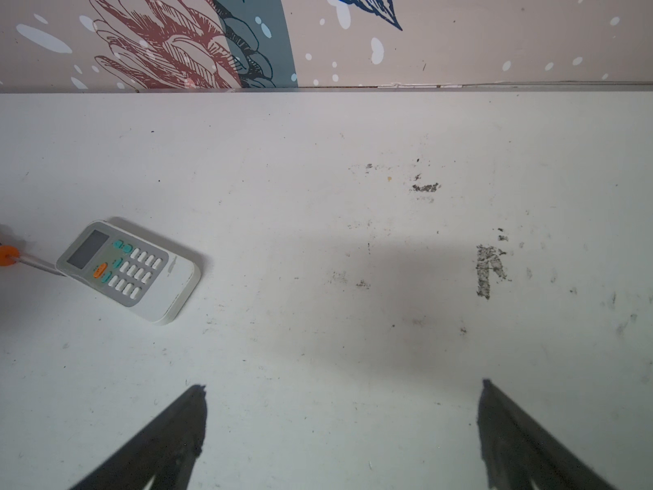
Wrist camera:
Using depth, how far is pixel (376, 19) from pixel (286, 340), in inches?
13.7 inches

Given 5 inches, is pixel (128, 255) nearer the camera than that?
No

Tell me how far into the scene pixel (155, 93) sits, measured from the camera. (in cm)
44.6 centimetres

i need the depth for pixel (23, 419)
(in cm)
22.6 centimetres

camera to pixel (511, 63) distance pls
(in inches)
12.9 inches

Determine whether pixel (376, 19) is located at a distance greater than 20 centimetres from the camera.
Yes

